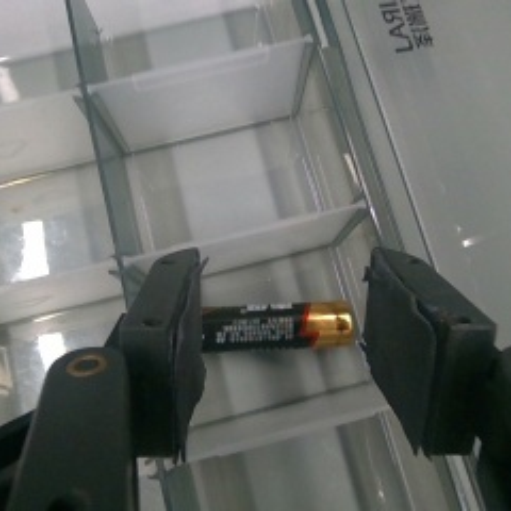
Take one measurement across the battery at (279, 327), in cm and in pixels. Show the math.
Actual size ≈ 1.3 cm
Endpoints: (278, 306), (280, 348)
Size in the image = √((280 − 278)² + (348 − 306)²) = 42 px
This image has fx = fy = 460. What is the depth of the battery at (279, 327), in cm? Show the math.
Depth = focal length × actual size ÷ size in the image = 460 × 1.3 ÷ 42 = 14.2 cm
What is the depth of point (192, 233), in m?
0.16
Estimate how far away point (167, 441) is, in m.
0.07
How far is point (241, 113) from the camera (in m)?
0.15
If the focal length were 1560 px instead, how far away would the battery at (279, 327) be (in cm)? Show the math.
Depth = focal length × actual size ÷ size in the image = 1560 × 1.3 ÷ 42 = 48.3 cm
